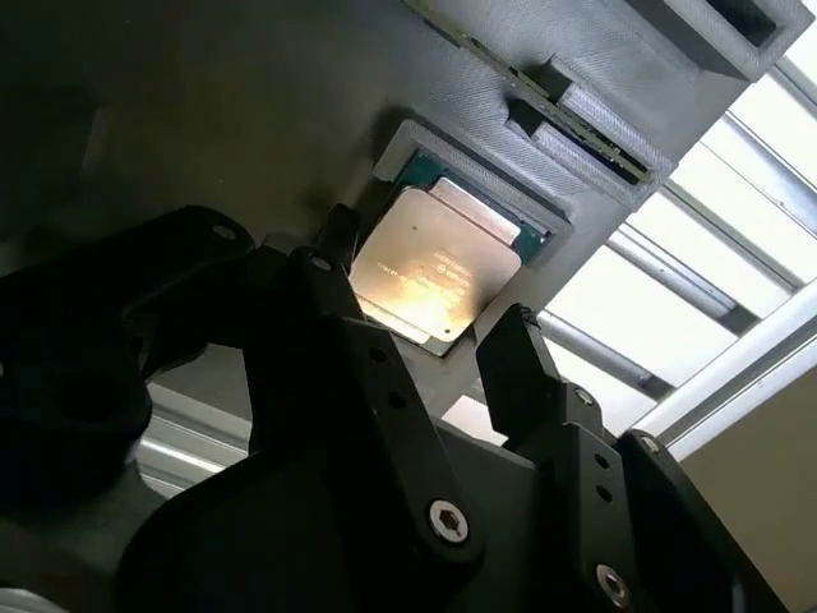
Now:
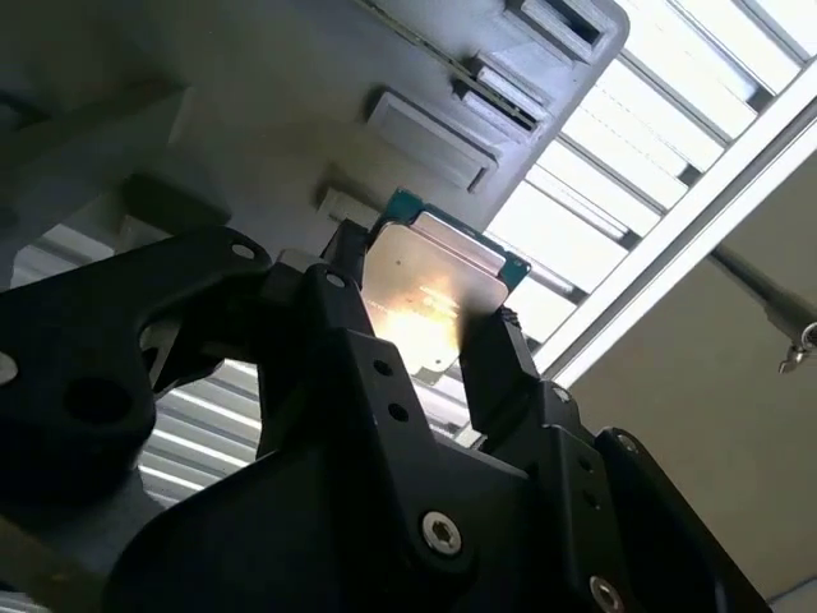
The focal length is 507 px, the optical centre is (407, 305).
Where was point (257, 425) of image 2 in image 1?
hidden
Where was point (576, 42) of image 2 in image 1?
[734, 43]
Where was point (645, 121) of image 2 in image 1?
[790, 163]
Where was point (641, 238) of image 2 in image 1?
[759, 319]
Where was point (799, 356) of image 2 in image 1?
out of view
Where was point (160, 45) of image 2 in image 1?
[53, 39]
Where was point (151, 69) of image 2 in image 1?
[43, 77]
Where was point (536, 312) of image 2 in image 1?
hidden
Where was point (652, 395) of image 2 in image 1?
hidden
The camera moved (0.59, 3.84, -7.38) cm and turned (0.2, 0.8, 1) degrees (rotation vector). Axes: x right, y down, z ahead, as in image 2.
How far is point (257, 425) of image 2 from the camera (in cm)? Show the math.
Match in image 1: hidden, so can't triangulate
Estimated depth ~ 32.5 cm
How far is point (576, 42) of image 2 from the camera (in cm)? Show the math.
Match in image 1: (734, 43)
Lens distortion: small
Without the rotation = (734, 43) rotated by (-0.2, -0.8, -1) degrees = (719, 42)
Disparity in x = 719 - 576 = 143 px
Pixels from centre = 719 - 407 = 312 px
Depth = (focal length * move right - pixels from centre * move ahead) / disparity = (507 * 0.59 - 312 * (-7.38)) / 143 = (299.13 - (-2302.56)) / 143 = 2601.69 / 143 = 18.2 cm
